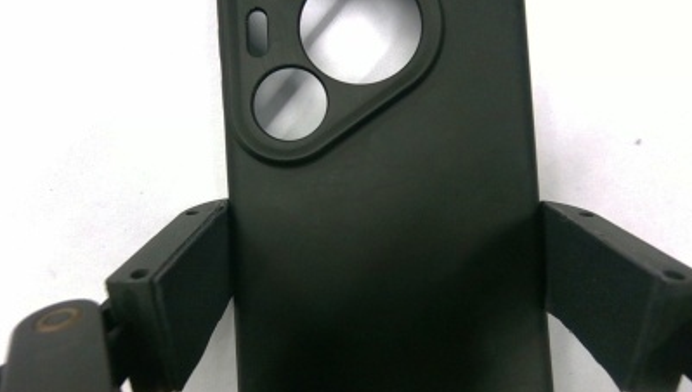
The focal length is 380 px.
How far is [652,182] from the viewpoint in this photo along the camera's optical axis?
9.9cm

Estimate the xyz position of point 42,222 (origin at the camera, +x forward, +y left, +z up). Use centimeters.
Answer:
(9.9, 8.0, -0.7)

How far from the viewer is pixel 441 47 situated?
8.5cm

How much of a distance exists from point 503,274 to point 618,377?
2.7 cm

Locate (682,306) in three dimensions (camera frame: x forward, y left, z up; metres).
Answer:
(0.056, -0.051, -0.017)

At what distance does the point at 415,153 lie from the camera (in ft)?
0.281

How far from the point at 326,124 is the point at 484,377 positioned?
67mm

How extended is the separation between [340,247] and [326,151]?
0.022m

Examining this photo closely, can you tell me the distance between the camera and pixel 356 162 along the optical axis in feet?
0.282

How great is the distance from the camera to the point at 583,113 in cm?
10.0

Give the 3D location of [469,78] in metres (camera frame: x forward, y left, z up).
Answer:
(0.085, -0.028, 0.027)

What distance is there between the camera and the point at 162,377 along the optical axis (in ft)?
0.207

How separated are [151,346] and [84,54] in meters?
0.084

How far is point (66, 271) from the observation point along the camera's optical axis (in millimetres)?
99

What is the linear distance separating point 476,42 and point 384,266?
2.17 inches

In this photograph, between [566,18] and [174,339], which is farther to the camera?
[566,18]

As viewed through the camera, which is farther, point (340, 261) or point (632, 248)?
point (340, 261)

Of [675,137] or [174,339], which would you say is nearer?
[174,339]

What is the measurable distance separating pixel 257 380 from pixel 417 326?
0.124ft

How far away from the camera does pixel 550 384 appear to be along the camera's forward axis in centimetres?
8.3

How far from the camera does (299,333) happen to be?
0.085m
